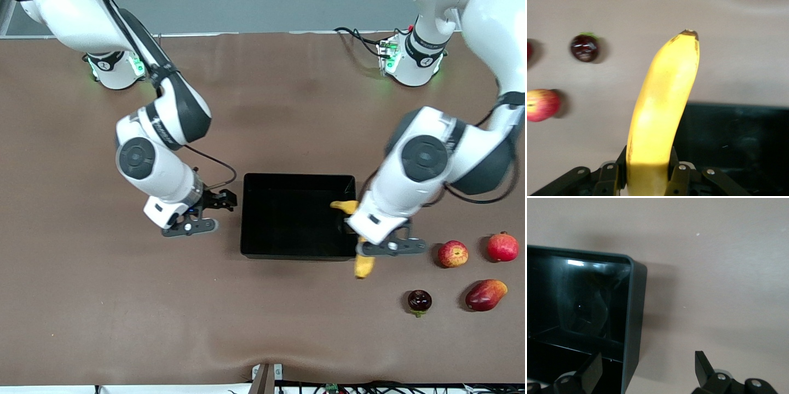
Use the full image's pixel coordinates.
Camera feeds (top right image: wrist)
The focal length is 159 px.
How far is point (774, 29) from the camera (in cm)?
35.6
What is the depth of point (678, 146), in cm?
39.9
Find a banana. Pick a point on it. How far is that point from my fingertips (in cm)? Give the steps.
Where the fingertips would meet: pixel (649, 159), depth ≈ 16.4 cm
Banana: pixel (662, 110), depth ≈ 11.2 cm
Forward = object depth - fingertip depth = 11.2 - 16.4 = -5.2 cm
Right of the fingertips ≈ 1.2 cm
Down from the fingertips ≈ -5.5 cm
Distance = √(forward² + right² + down²) = √((-5.2)² + 1.2² + (-5.5)²) = 7.7 cm
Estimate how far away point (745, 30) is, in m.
0.359
